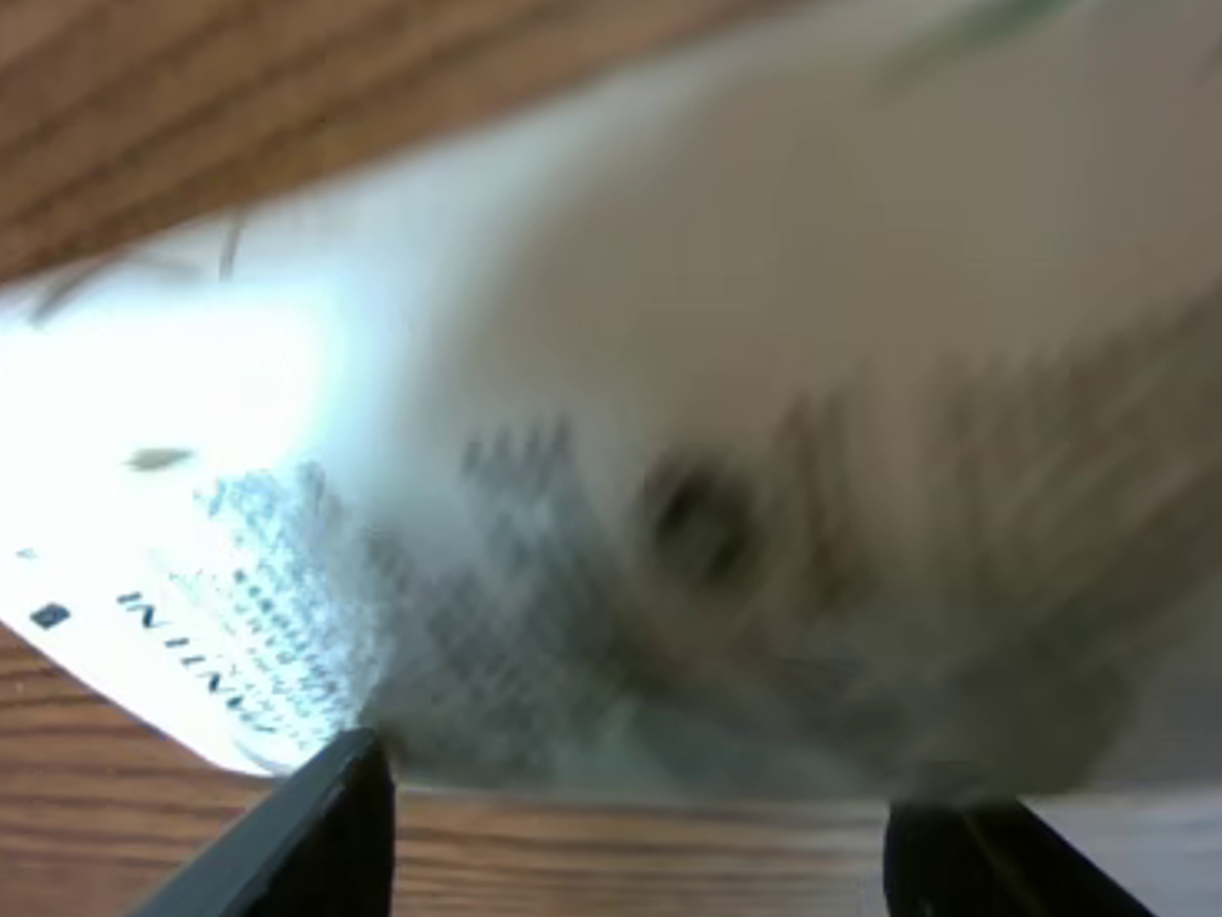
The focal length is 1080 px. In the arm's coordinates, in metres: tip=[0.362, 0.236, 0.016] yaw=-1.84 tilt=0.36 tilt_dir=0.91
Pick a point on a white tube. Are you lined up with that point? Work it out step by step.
White tube: at (994, 400)
Going straight down, the gripper lands at: (709, 657)
Gap right in the image ≈ 0.027 m
Gap up in the image ≈ 0.031 m
Image right, in the arm's axes = (cos(yaw), sin(yaw)) = (cos(-1.84), sin(-1.84)) = (-0.266, -0.964)
Image up, in the arm's axes = (-sin(yaw), cos(yaw)) = (0.964, -0.266)
Move = gap right * image right + gap up * image up = 0.027 * (-0.266, -0.964) + 0.031 * (0.964, -0.266) = (0.023, -0.034) m
Goal = tip + move = (0.362, 0.236) + (0.023, -0.034) = (0.385, 0.202) m
Length of the move = sqrt(0.023^2 + (-0.034)^2) = 0.041 m
Lined up (within 0.02 m)? 0.041 >= 0.02, so no
